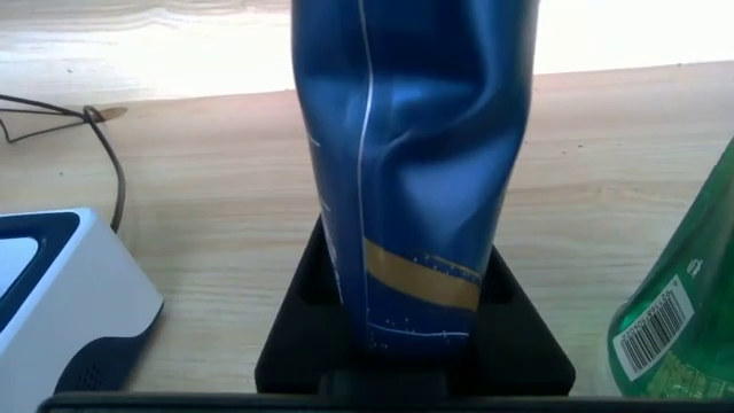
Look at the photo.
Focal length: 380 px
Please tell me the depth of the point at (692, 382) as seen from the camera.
From the viewpoint of this photo, the point at (692, 382) is 0.103 m away.
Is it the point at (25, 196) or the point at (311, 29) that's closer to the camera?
Between the point at (25, 196) and the point at (311, 29), the one that comes first in depth is the point at (311, 29).
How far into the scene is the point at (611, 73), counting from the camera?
In this image, the depth of the point at (611, 73) is roughly 0.369 m.
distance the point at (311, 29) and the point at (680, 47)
The 3D distance between the point at (311, 29) and the point at (680, 47) comes to 0.461 m.
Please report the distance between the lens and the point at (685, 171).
The distance between the lens and the point at (685, 171) is 0.244 m.
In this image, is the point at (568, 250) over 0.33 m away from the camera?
no
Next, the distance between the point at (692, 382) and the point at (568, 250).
Measured in 3D, the distance from the point at (692, 382) to the point at (568, 250) is 0.107 m.
